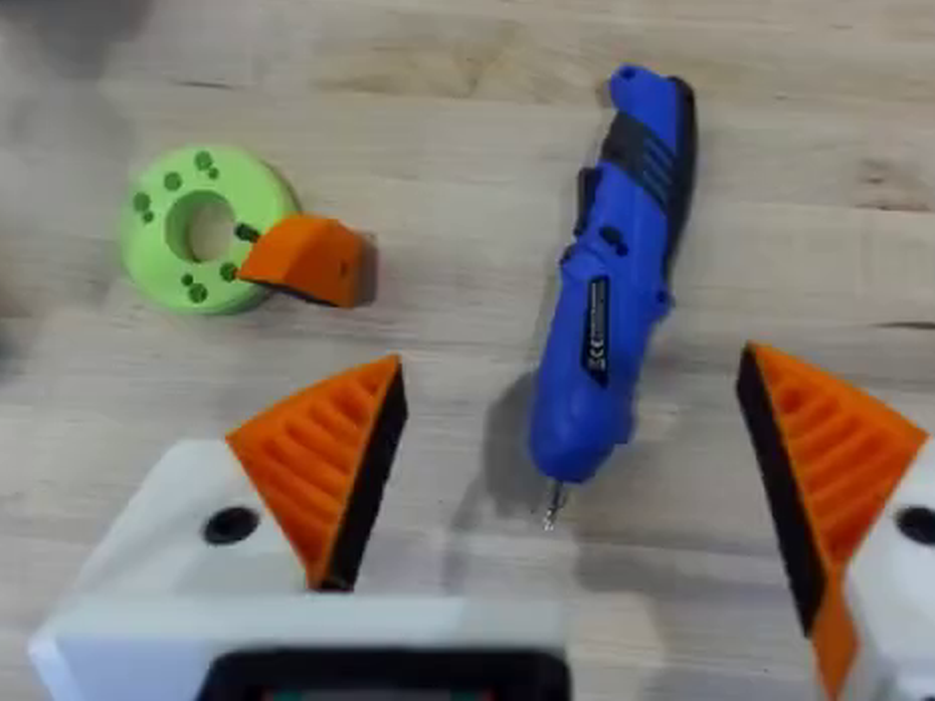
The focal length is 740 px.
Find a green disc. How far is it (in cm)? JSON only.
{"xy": [206, 175], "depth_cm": 37.9}
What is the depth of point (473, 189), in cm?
39.2
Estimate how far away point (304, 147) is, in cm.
39.9
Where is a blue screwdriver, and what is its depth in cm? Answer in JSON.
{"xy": [638, 185], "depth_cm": 34.9}
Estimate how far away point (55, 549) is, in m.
0.39
